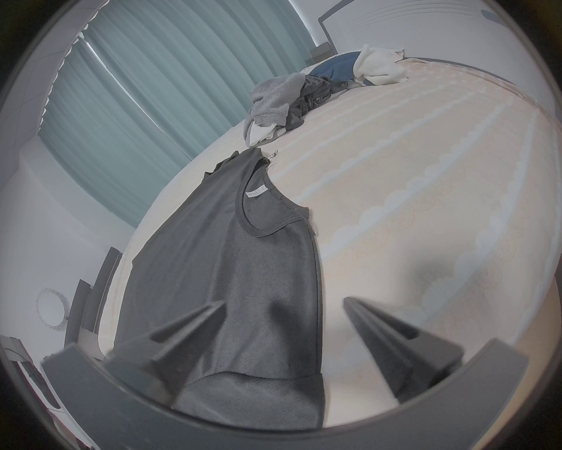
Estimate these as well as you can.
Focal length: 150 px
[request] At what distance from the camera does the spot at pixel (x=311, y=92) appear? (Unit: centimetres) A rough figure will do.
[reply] about 33cm
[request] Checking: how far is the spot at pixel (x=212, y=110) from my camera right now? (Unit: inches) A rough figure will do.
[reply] about 45in
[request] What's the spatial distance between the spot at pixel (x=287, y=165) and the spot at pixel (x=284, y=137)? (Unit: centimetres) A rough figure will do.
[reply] about 14cm
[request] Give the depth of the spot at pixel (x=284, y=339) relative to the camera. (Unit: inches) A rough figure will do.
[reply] about 4in
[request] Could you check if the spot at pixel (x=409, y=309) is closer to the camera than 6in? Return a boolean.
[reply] true
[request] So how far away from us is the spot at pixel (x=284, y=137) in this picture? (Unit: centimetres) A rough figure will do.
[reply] about 33cm
